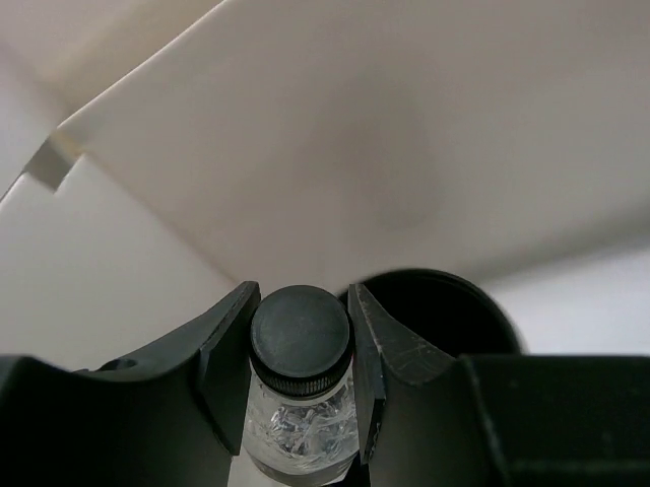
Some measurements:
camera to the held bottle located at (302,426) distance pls 13.2 centimeters.
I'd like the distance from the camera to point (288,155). 50.8 centimeters.
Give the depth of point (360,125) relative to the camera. 47.7 centimeters.
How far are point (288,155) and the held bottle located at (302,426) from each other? 41.6 centimeters.
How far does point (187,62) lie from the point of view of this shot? 42.4 centimeters.
